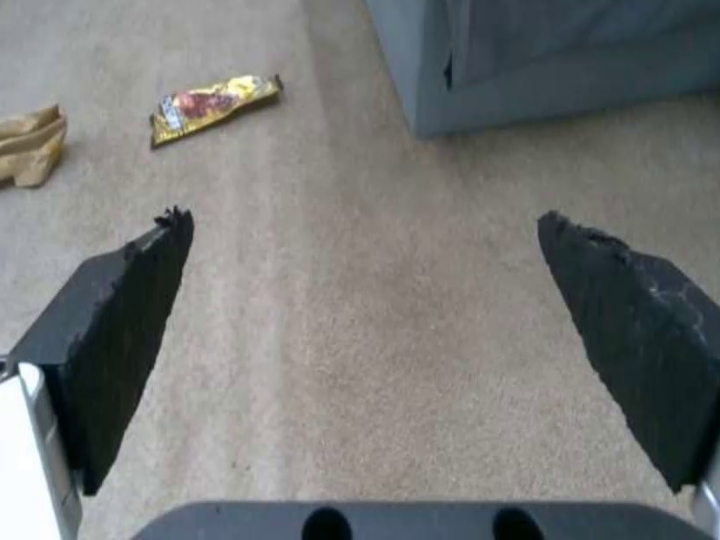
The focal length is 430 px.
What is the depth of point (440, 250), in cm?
49.2
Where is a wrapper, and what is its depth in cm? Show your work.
Position in the image: (214, 107)
Edges: (150, 126), (279, 78)
Span in the image = sqrt((279 - 150)^2 + (126 - 78)^2) = 138 px
Actual span: about 20.1 cm
Depth = focal length * actual span / span in the image = 430 * 20.1 / 138 = 62.6 cm
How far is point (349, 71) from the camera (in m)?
0.693
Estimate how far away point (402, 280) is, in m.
0.471
